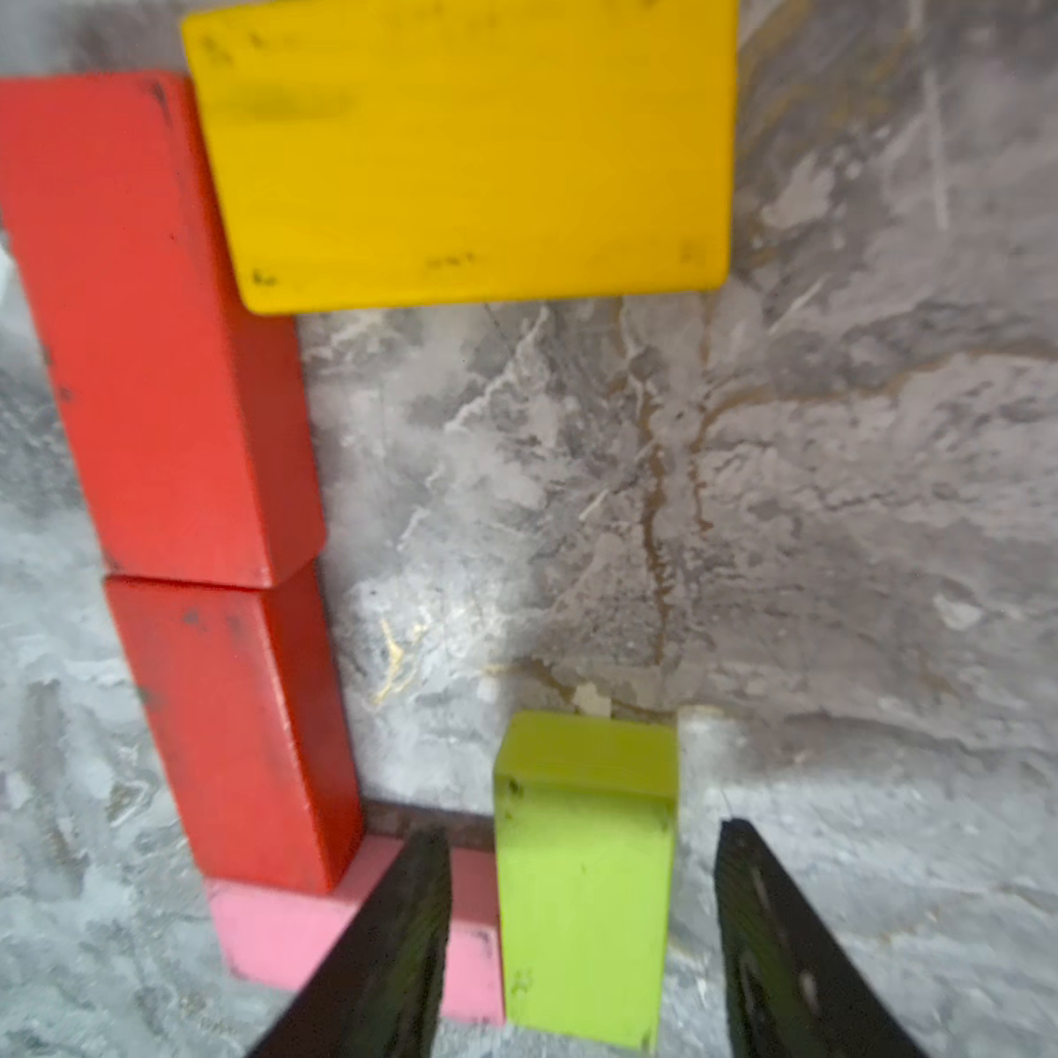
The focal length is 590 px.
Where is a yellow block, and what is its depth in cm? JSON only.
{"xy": [454, 148], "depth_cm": 6.4}
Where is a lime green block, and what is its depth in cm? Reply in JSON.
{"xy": [583, 777], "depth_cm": 9.3}
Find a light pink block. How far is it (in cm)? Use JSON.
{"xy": [278, 931], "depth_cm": 11.6}
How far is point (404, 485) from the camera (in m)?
0.095
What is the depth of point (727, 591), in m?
0.093
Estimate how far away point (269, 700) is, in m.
0.095
